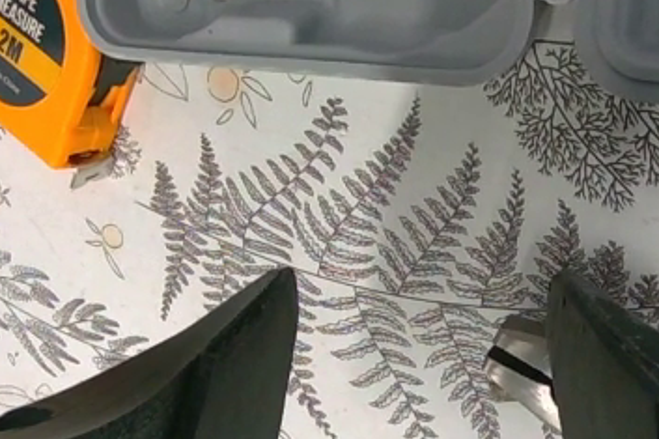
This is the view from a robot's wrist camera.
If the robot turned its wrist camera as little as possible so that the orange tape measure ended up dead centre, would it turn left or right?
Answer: left
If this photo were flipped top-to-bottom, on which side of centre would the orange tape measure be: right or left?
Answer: left
